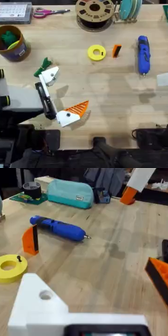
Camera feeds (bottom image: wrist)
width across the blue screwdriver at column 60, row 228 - 0.046 m
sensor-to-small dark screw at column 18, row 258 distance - 0.413 m
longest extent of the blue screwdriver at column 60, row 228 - 0.215 m
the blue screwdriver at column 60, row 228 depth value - 0.529 m
